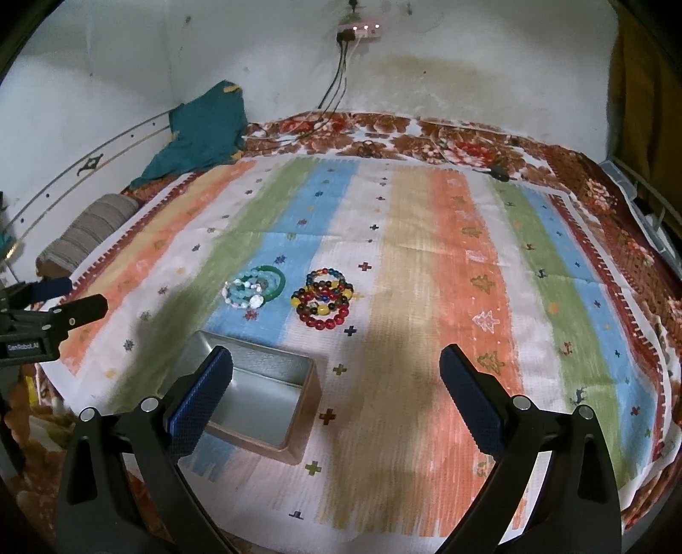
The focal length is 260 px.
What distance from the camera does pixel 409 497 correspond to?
0.579 ft

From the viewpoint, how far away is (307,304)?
1.180ft

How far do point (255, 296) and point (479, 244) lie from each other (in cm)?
39.5

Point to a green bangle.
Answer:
(281,283)

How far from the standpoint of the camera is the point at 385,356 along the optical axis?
0.974 feet

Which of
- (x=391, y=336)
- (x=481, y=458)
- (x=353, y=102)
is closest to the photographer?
(x=481, y=458)

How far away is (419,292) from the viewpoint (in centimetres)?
36.2

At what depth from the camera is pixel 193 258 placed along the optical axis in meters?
0.442

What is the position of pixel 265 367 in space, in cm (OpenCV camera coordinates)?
(-8.1, 9.7, 26.5)

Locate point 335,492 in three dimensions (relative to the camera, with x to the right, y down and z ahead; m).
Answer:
(-0.004, 0.199, 0.184)

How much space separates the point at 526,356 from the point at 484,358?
0.068m

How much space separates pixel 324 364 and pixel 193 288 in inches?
10.07

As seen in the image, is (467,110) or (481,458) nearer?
(481,458)

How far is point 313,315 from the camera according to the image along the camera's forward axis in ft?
1.139

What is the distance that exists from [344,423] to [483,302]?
0.257m

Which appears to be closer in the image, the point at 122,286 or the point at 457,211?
the point at 122,286

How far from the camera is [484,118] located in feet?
2.554

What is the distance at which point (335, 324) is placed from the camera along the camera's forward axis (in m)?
0.333
